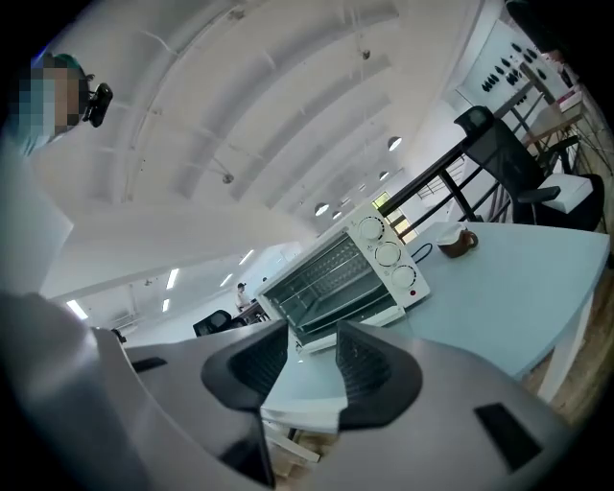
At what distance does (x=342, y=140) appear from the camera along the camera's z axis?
3.764m

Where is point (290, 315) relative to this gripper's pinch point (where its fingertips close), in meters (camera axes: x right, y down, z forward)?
(-0.062, 0.169, 0.362)

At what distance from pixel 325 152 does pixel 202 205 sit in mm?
3704

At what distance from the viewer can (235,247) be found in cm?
301.2

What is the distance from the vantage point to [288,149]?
10.695ft

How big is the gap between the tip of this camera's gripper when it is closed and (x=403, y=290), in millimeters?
283

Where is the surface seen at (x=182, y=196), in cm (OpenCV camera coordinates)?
(-270.8, -114.9, 238.7)

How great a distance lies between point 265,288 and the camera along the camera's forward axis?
1.378ft

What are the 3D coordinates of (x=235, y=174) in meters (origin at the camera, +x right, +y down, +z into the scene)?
(-1.765, -1.798, 2.973)

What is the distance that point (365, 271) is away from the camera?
1.839 ft

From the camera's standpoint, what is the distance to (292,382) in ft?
1.046

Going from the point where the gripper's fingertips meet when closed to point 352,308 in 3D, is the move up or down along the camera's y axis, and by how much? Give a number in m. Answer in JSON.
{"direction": "down", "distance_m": 0.120}

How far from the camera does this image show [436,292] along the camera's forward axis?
281 mm

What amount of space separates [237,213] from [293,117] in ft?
9.047

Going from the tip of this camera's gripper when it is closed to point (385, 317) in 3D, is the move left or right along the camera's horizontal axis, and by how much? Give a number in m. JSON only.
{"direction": "right", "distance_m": 0.183}

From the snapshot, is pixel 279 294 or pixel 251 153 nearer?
pixel 279 294

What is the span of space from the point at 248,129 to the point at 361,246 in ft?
10.978

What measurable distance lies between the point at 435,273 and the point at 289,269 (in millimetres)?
418

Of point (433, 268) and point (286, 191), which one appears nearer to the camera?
point (433, 268)

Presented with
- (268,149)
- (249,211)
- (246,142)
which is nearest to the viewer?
(246,142)

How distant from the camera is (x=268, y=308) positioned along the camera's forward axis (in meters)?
0.433

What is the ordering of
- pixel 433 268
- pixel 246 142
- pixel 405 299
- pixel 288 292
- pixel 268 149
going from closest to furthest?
pixel 405 299, pixel 433 268, pixel 288 292, pixel 246 142, pixel 268 149

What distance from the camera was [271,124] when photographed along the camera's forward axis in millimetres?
2436

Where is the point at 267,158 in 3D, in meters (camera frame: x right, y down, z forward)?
(-1.075, -2.282, 3.187)

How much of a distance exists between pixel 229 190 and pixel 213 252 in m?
1.778

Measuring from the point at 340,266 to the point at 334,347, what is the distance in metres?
0.315
